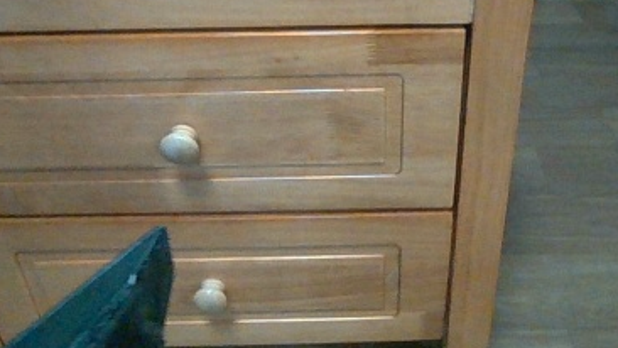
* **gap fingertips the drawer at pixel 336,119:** 37 centimetres.
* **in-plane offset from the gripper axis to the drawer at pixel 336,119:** Left by 3 centimetres / down by 18 centimetres.
